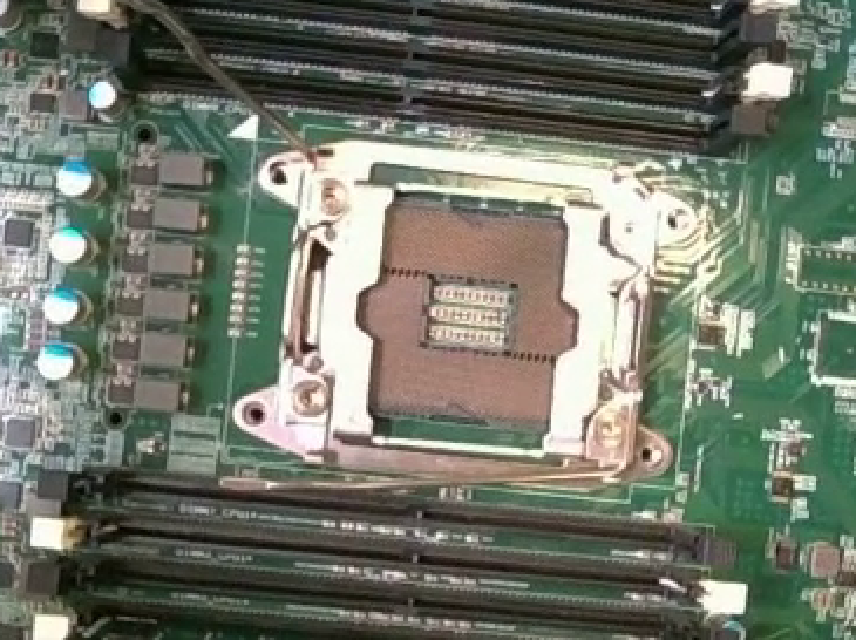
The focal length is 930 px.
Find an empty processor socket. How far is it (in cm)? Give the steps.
Position in the image: (460, 315)
Endpoints: (288, 296), (642, 334)
Size in the image = √((642 − 288)² + (334 − 296)²) = 356 px
Physical size ≈ 8.2 cm
Distance = focal length × physical size / size in the image = 930 × 8.2 / 356 = 21.4 cm
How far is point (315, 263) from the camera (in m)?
0.21
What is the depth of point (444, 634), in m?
0.21
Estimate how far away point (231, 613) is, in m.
0.21
